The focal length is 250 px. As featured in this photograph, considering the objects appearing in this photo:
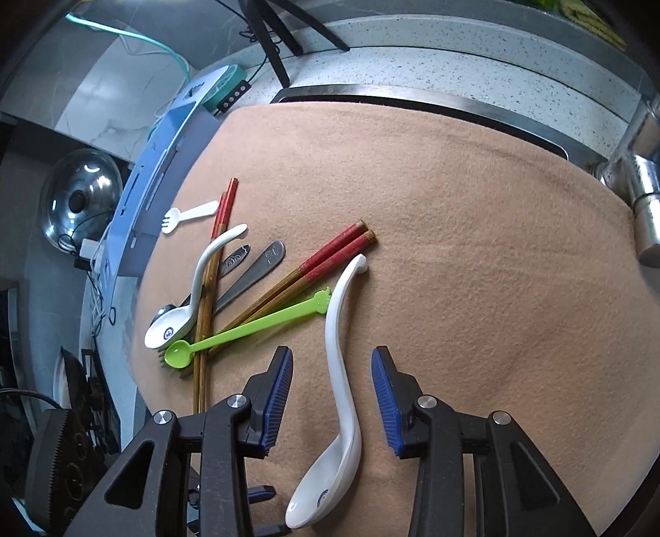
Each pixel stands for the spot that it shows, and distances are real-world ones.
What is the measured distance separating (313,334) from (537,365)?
12.8 cm

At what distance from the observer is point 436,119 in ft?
0.427

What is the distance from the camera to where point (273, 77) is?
0.301 metres

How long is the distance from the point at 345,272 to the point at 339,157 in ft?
0.284

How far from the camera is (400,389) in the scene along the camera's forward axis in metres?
0.083

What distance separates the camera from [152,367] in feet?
0.805

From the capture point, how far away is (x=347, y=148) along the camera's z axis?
16.1 cm

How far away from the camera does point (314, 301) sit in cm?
14.9

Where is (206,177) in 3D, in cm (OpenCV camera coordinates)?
(-14.0, -12.2, 24.1)

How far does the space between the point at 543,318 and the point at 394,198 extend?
0.105 meters

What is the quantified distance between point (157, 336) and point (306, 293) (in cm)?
17.8

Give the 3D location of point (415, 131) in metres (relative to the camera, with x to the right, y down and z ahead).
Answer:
(0.054, -0.101, 0.138)

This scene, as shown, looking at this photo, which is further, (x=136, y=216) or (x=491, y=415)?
(x=136, y=216)

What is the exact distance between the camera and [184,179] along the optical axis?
0.270 m

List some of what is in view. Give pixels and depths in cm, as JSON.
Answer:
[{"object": "green spoon", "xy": [247, 330], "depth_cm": 16.2}, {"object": "red-ended chopsticks", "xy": [331, 261], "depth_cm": 14.7}, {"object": "tan cloth", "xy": [474, 247], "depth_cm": 11.4}]

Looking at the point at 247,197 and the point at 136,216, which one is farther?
the point at 136,216

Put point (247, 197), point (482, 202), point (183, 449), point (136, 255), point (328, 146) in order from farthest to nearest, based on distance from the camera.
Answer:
point (136, 255), point (247, 197), point (328, 146), point (482, 202), point (183, 449)

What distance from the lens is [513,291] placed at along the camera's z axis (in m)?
0.102
